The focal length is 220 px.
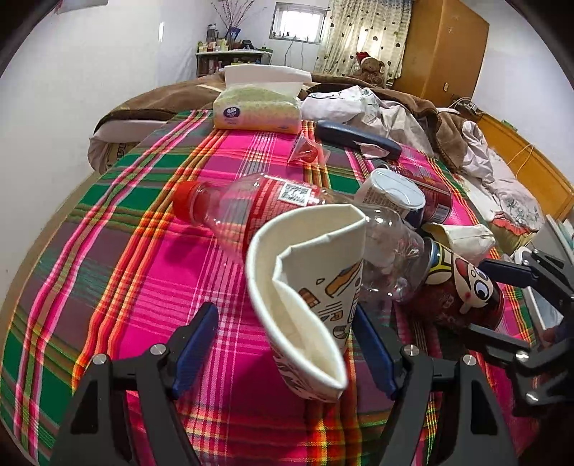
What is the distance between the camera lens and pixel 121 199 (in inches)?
6.81

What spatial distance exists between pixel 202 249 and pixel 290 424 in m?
0.126

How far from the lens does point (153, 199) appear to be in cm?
17.8

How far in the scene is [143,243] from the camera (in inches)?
5.74

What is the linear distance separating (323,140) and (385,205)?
0.226m

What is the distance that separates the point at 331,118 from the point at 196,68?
210.8 centimetres

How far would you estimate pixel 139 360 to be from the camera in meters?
0.060

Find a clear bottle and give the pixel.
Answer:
(258,208)

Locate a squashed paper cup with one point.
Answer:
(309, 298)

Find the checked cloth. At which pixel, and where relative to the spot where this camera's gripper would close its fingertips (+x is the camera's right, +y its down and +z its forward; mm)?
[144, 272], offset (-97, -17, 0)

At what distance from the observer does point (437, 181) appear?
0.611 ft

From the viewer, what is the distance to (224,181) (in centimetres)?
20.8

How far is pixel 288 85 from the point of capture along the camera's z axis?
10.74 inches

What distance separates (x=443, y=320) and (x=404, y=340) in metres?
0.031

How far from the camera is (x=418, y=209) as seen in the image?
0.426ft

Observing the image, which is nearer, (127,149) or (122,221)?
(122,221)

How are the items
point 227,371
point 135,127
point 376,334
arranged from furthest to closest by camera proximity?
1. point 135,127
2. point 227,371
3. point 376,334

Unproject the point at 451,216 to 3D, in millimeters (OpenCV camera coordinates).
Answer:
(232, -44, 240)

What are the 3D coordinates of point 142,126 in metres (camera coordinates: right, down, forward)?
(-0.346, -0.297, 0.401)

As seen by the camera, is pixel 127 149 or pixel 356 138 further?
pixel 127 149
